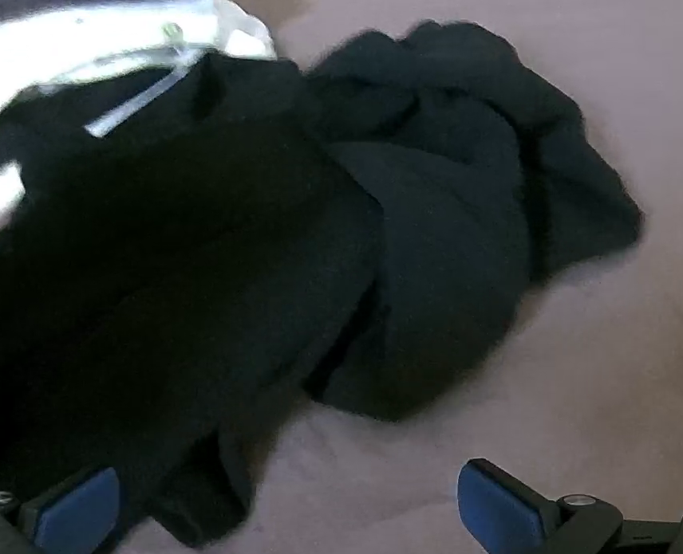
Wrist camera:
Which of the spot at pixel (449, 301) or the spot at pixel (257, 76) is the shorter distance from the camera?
Going with the spot at pixel (449, 301).
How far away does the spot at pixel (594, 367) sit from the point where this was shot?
It's 266 millimetres away.
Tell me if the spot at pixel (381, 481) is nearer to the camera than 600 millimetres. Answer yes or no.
Yes.
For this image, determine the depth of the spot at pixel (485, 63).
Estimated at 325 millimetres.
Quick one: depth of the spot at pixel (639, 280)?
297 millimetres or so.
